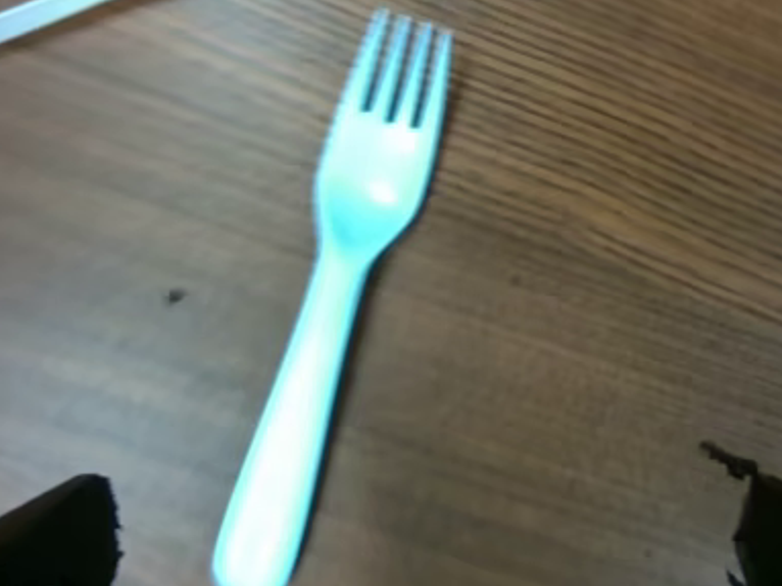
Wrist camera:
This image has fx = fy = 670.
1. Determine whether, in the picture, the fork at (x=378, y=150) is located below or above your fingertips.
above
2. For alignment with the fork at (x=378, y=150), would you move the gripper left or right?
left
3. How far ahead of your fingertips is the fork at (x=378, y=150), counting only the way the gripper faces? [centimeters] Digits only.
8.7
